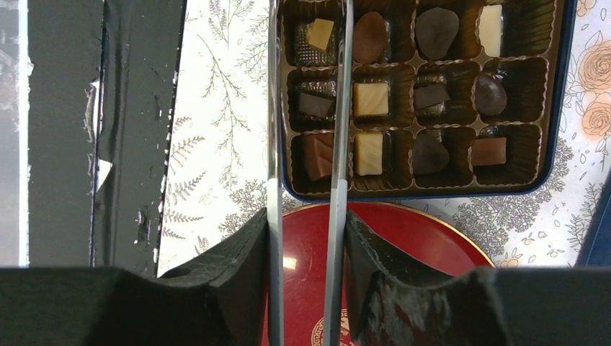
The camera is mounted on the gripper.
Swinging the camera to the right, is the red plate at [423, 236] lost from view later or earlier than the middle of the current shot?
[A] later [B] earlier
A

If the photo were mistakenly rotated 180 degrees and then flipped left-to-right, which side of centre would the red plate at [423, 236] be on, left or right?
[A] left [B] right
B

